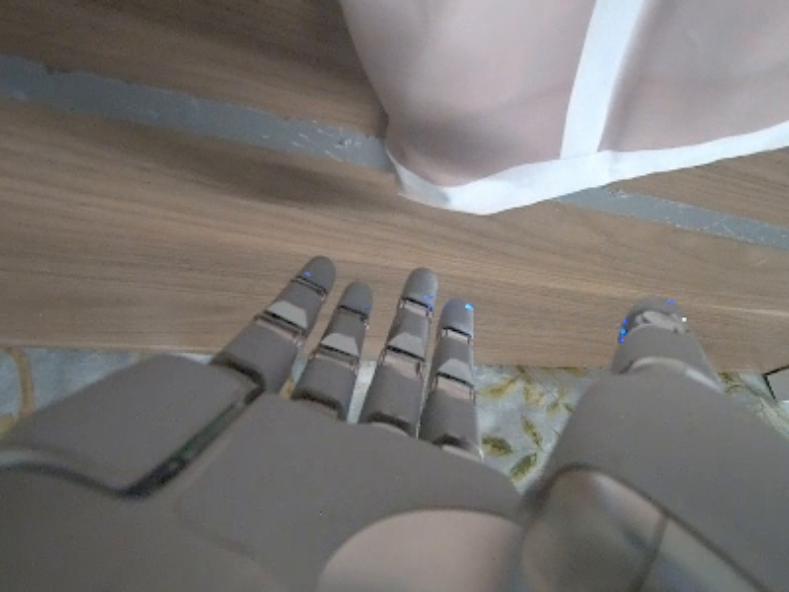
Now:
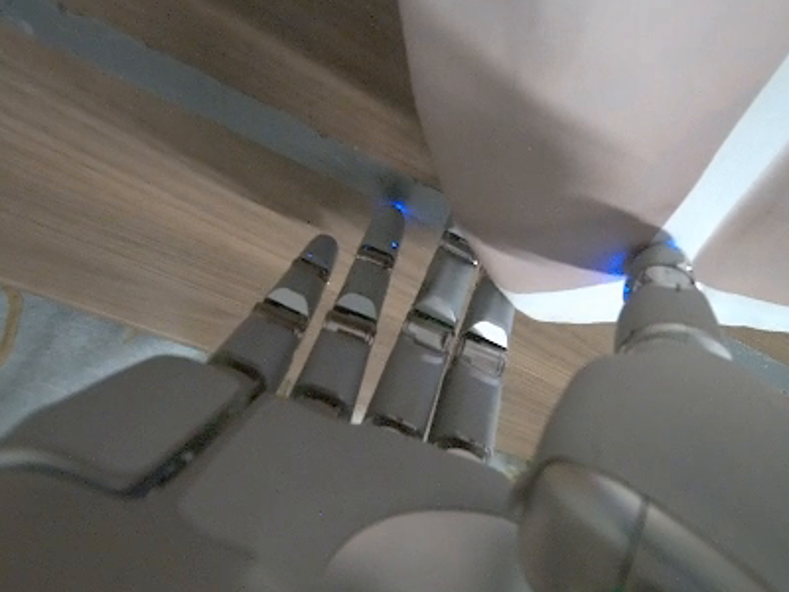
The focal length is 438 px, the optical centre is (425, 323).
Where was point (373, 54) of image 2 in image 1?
[315, 40]
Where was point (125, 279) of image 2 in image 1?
[126, 303]
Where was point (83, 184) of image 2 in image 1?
[79, 222]
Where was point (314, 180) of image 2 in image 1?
[284, 159]
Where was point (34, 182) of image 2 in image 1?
[33, 234]
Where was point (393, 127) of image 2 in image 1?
[342, 95]
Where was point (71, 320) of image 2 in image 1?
[79, 361]
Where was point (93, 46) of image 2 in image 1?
[79, 95]
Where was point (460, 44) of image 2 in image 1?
[388, 19]
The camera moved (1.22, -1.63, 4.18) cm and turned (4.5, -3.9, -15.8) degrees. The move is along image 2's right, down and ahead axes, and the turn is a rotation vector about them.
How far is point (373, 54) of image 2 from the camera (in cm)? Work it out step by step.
Same point in image 1: (315, 40)
Lens distortion: small, but non-square pixels can throw off triangulation
Estimated depth ~ 13.1 cm
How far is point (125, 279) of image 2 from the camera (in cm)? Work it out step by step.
Same point in image 1: (126, 303)
Lens distortion: small
With the camera's turn undone = (126, 303) rotated by (-4.5, 3.9, 15.8) degrees = (181, 264)
Shift in x = 181 - 125 = 56 px
Pixels from centre = 181 - 425 = -244 px
Depth = (focal length * move right - pixels from centre * move ahead) / shift = (438 * 1.22 - (-244) * 4.18) / 56 = (534.36 - (-1019.92)) / 56 = 1554.28 / 56 = 27.8 cm
